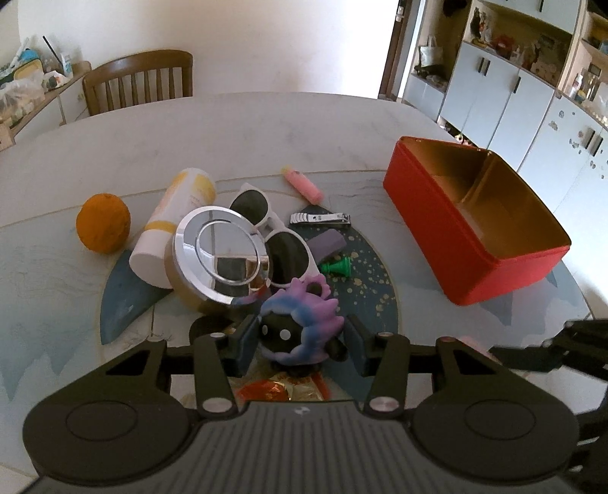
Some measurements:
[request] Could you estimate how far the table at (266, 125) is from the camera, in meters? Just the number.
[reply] 0.395
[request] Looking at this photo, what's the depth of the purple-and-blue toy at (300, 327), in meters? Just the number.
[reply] 0.140
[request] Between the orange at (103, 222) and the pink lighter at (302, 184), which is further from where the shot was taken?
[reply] pink lighter
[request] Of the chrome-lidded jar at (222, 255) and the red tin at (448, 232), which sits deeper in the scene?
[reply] red tin
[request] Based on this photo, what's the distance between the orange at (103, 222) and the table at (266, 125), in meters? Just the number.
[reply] 0.285
